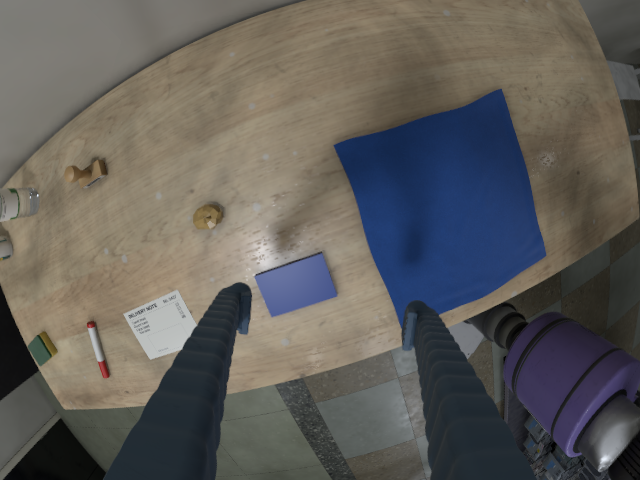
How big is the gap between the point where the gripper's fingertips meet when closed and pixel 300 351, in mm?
222

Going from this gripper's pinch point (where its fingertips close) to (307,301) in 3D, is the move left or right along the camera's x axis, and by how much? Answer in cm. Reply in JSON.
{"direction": "left", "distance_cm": 2.7}

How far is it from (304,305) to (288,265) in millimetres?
68

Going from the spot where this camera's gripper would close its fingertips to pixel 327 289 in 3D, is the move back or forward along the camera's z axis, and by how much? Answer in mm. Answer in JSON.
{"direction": "forward", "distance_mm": 151}

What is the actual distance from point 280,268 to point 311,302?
71 mm

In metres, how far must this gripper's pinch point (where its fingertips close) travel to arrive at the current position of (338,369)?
1.32

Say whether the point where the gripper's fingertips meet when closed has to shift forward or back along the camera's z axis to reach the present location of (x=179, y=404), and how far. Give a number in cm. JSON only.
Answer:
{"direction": "back", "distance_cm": 21.9}

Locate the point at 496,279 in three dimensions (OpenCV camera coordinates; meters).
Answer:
(0.315, 0.071, 0.457)

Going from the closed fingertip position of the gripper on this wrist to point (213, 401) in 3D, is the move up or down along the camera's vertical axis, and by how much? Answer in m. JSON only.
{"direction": "up", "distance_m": 0.021}

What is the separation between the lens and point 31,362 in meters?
0.80

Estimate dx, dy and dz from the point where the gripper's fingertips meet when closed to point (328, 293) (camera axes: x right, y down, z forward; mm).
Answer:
(5, 4, 152)

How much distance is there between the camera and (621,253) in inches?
54.29

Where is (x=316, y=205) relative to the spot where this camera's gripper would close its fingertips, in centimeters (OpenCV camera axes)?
(-1.3, -12.9, 14.5)

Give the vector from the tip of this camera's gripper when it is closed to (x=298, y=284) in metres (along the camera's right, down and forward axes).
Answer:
(-0.040, -0.010, 0.149)

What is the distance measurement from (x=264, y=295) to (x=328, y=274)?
0.343 ft

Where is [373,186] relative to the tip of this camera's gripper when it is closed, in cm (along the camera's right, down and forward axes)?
(7.2, -15.7, 13.7)

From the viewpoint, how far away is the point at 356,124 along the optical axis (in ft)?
1.37

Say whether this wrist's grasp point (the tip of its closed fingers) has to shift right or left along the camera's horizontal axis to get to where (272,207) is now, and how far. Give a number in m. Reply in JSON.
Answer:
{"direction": "left", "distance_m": 0.079}

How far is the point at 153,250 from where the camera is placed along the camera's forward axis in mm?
447

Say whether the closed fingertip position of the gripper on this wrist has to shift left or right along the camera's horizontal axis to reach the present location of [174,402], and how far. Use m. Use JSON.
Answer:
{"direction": "left", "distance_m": 0.053}
